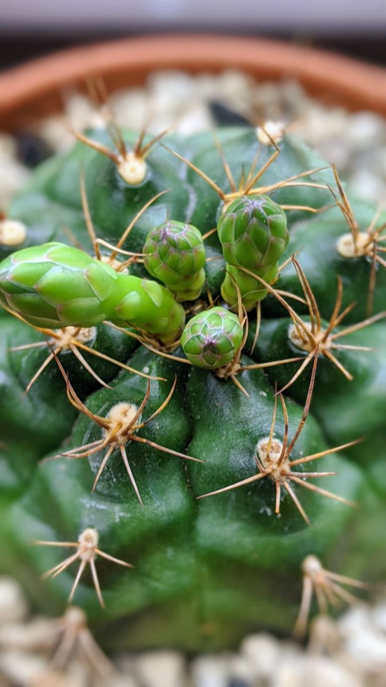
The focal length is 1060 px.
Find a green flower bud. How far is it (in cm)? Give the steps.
Pixel: (176, 258)
Edges: (163, 223), (192, 299)
Apparent span = sqrt((192 - 163)^2 + (299 - 223)^2) = 81 px
True span ≈ 1.1 cm
Depth = focal length * true span / apparent span = 1060 * 1.1 / 81 = 14.4 cm
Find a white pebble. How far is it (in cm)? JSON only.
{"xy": [261, 655], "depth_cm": 19.8}
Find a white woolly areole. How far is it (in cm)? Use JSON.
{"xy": [71, 336], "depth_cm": 15.8}
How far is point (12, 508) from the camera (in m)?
0.182
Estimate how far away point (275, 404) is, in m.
0.155
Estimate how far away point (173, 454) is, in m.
0.161
